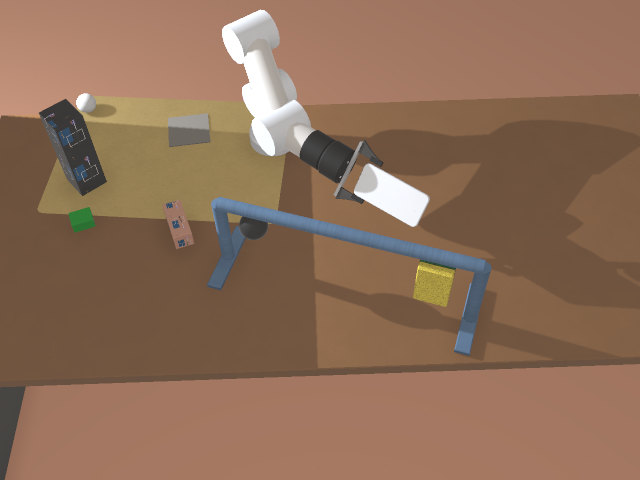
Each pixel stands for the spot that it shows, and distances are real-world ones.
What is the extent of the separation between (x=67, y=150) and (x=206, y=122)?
367 mm

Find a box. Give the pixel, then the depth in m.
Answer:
(73, 146), 1.579 m

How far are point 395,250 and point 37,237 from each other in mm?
794

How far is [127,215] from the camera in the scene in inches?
64.93

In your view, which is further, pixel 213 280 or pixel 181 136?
pixel 181 136

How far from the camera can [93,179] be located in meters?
1.68

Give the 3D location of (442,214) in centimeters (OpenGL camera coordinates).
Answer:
(26.8, 5.6, -163.7)

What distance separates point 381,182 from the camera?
1462 millimetres

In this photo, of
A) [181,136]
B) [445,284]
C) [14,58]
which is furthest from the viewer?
[14,58]

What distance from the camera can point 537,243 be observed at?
5.199ft

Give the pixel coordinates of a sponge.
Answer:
(433, 282)

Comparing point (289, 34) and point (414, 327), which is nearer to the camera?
point (414, 327)

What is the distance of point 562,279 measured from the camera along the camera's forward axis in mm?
1528

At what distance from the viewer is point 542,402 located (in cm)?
207.2

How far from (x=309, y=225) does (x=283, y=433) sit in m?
0.86

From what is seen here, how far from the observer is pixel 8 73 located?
2954 millimetres

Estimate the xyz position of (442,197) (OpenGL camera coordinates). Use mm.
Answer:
(273, 95, -1666)

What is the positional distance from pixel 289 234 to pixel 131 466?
0.84 metres

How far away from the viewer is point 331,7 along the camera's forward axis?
3.18 metres
